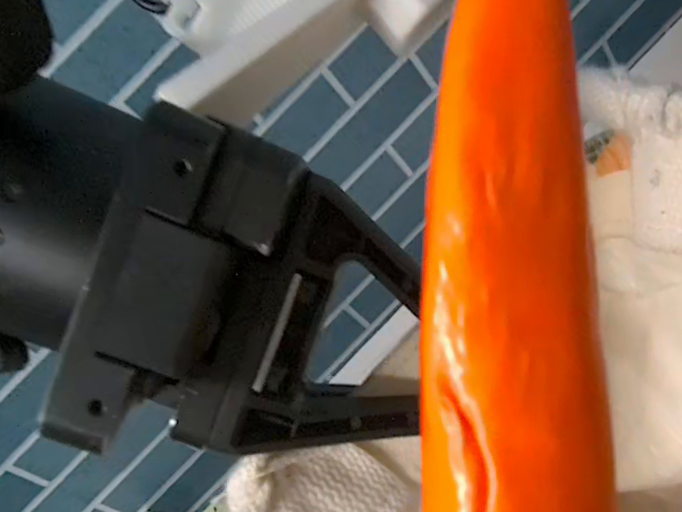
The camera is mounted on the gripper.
Could you check if pixel (x=334, y=450) is closer to the camera than 3.6 in? Answer in JSON.
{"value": false}
Could you check if pixel (x=42, y=46) is closer to the camera than 12 in? Answer in JSON.
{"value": true}
Could you check if pixel (x=293, y=310) is closer to the camera than 10 in? Answer in JSON.
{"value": true}
